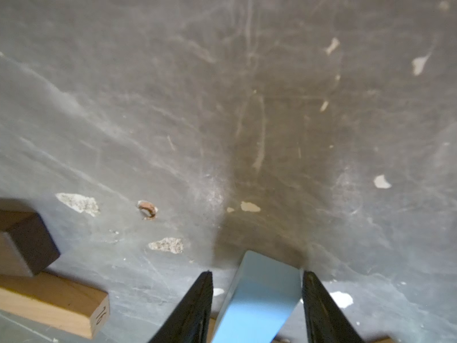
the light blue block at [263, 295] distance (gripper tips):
1.0 cm.
